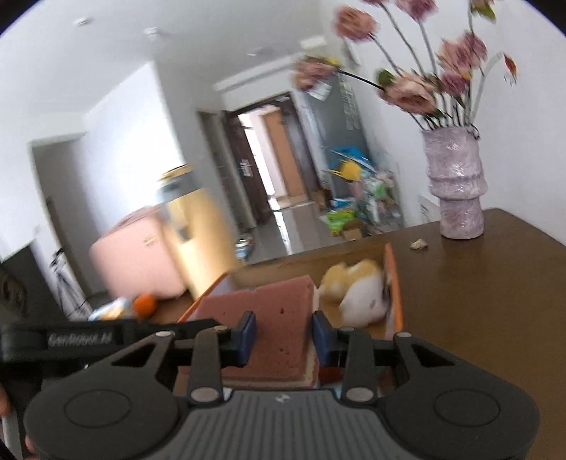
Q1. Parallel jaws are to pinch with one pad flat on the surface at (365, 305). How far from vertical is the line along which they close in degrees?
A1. about 22°

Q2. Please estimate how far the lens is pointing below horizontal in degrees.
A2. about 15°

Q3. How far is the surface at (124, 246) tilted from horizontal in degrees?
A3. about 90°

